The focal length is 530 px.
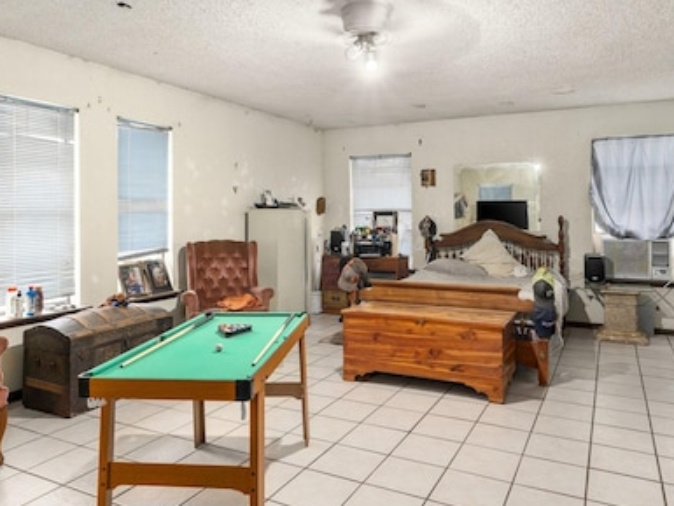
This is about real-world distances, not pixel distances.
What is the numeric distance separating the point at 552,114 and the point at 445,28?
3699 millimetres

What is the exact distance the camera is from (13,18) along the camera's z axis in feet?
12.8

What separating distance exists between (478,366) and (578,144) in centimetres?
420

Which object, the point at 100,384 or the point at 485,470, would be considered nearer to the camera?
the point at 100,384

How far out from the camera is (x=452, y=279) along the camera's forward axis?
632cm

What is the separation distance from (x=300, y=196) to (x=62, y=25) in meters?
4.38

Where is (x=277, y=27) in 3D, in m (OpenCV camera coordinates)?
(-0.44, -1.69, 4.03)

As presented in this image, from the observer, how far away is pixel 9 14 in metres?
3.85

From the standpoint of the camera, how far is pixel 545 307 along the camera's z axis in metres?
4.41

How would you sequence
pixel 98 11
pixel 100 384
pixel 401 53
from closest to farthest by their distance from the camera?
pixel 100 384, pixel 98 11, pixel 401 53

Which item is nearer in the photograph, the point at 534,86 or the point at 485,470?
the point at 485,470

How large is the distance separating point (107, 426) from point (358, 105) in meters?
5.42

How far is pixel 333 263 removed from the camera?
8007mm

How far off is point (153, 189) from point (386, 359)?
3111 mm

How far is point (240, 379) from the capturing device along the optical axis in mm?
2164

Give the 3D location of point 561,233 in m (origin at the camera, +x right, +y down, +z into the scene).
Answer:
(2.99, -0.25, 6.90)

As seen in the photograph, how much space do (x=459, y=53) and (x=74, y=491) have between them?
171 inches

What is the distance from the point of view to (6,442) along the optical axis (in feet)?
11.6

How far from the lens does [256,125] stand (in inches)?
281

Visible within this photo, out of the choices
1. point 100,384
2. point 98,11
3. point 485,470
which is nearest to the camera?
point 100,384

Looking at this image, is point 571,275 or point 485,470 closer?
point 485,470

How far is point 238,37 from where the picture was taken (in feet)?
14.0

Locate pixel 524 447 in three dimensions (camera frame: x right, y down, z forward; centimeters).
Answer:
(120, 124, 326)
